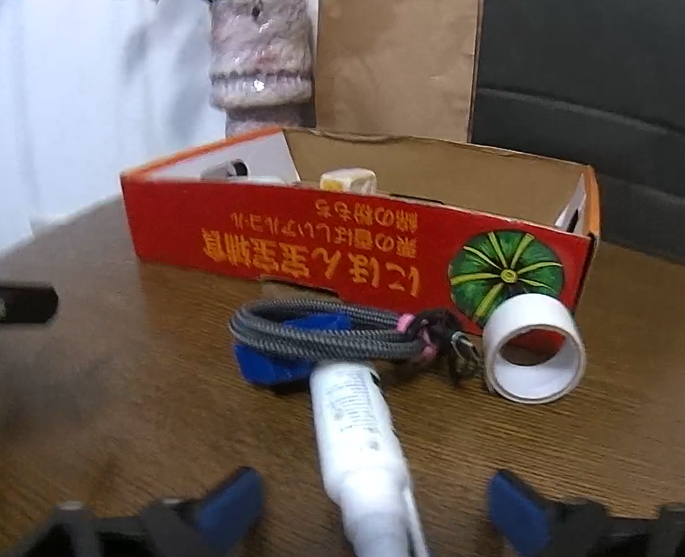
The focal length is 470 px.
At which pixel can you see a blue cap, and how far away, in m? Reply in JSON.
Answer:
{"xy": [267, 366], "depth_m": 0.189}

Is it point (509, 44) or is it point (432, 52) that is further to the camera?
point (432, 52)

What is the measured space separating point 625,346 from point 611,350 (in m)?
0.013

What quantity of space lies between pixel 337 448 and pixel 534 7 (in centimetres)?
42.3

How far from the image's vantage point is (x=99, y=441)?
0.176 metres

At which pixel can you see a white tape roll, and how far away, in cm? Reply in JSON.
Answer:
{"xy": [534, 349], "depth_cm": 22.3}

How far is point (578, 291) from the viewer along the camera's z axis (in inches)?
8.24

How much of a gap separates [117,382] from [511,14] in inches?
17.27

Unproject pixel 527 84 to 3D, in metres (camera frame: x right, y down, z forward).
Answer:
(0.168, -0.192, 0.392)

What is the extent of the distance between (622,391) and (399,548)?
0.161m

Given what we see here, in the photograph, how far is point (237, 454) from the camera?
17.1 cm

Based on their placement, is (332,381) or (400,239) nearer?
(332,381)

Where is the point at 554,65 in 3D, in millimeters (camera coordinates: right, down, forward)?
(190, -210, 373)

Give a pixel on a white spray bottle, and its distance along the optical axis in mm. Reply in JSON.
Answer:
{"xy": [369, 471], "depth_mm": 134}

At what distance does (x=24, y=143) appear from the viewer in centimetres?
100.8

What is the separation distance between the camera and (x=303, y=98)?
1.825ft

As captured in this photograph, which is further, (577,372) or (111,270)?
(111,270)

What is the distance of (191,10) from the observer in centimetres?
64.9

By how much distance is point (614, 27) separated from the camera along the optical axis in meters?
0.329

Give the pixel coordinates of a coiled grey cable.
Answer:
(326, 330)

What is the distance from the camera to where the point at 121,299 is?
29.6 centimetres
